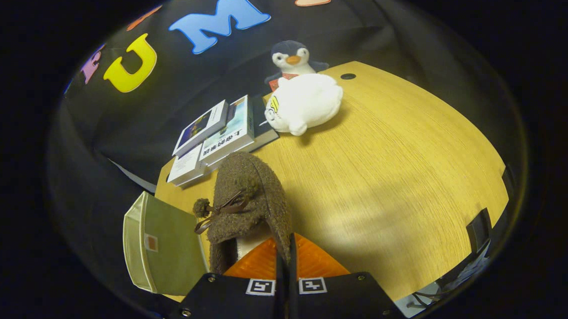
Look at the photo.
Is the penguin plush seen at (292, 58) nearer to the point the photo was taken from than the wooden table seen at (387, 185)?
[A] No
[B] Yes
[A]
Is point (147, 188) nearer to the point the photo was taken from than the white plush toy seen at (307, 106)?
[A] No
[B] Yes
[A]
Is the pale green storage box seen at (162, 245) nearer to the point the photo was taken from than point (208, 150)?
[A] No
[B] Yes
[B]
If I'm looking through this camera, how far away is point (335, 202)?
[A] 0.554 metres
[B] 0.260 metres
[B]
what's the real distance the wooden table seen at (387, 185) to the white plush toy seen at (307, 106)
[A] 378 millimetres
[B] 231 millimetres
[B]
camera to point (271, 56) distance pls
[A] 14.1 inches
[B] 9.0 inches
[A]
